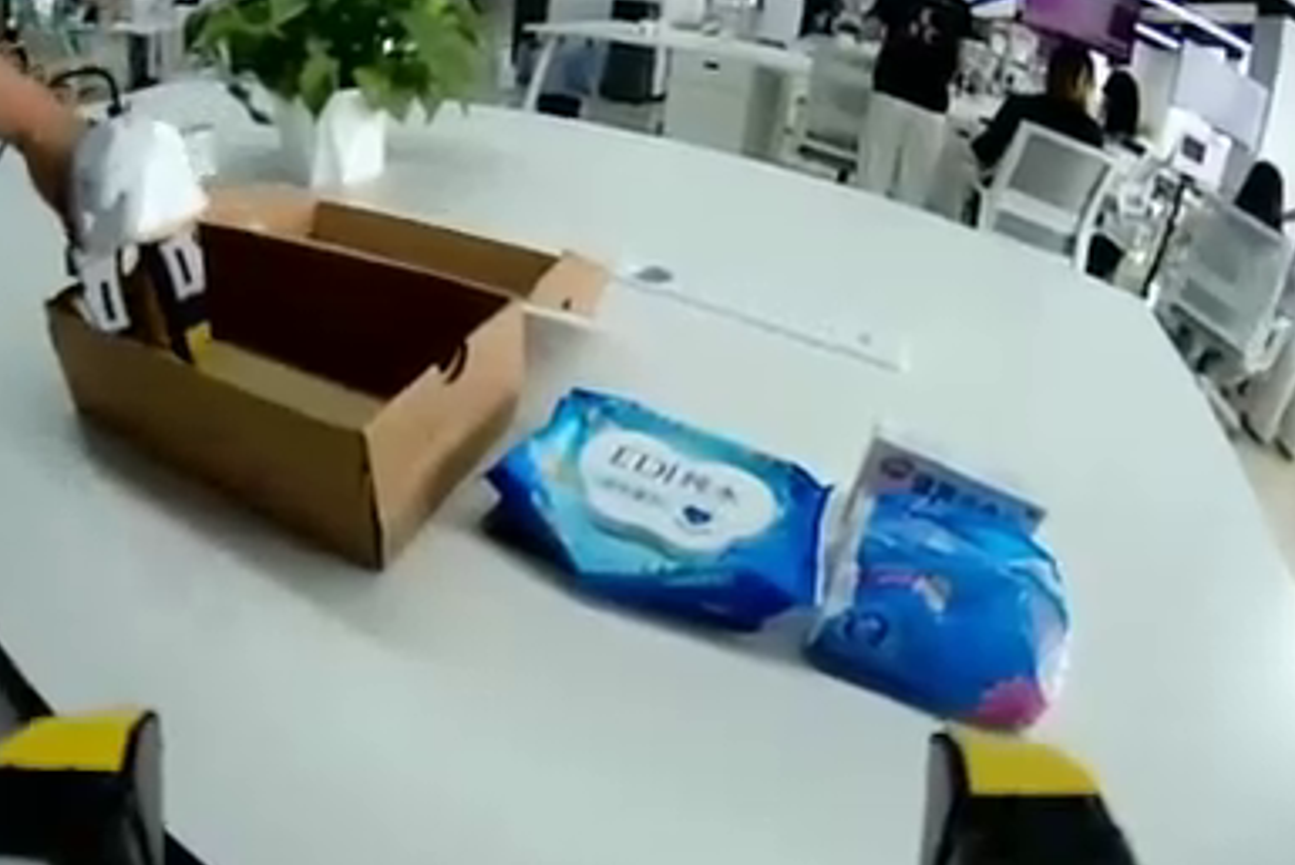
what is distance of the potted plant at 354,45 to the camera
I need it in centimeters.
72.9
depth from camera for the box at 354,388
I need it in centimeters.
48.0
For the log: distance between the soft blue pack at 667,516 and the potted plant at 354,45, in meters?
0.664
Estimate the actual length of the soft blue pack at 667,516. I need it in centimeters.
16.8
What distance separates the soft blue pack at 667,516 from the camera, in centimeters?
35.5
